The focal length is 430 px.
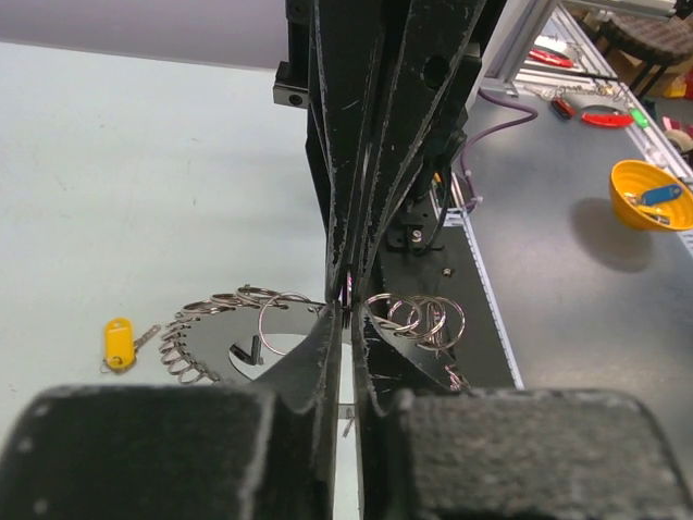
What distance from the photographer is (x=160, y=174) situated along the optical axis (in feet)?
1.63

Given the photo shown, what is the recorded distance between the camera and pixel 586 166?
667mm

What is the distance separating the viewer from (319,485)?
6.3cm

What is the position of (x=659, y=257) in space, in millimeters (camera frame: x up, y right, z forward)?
(4, 432, 577)

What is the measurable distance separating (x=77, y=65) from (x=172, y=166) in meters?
0.23

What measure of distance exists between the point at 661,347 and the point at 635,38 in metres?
1.38

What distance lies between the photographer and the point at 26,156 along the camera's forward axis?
0.47m

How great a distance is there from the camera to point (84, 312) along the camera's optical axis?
1.273 ft

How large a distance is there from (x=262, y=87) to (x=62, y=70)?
262 millimetres

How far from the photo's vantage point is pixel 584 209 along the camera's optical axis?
60.5 centimetres

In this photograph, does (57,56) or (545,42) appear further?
(545,42)

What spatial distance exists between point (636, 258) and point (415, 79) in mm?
585

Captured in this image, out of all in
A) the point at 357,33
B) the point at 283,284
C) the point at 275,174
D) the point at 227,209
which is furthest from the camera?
the point at 275,174

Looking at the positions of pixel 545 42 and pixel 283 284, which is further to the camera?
pixel 545 42

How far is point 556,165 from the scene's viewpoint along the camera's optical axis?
653 millimetres

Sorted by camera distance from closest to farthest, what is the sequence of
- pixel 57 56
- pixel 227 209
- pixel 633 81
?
pixel 227 209, pixel 57 56, pixel 633 81

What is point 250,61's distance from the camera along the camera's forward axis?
2.319ft

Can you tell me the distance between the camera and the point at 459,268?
0.49 meters

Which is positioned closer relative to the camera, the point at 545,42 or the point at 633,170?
the point at 633,170

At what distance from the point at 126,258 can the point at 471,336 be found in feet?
1.19

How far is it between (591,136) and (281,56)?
0.55 meters

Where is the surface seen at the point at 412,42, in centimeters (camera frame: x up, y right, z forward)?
(5.9, 1.8, 11.6)

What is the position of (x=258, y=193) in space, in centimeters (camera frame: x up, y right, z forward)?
(8.0, -10.5, 51.0)
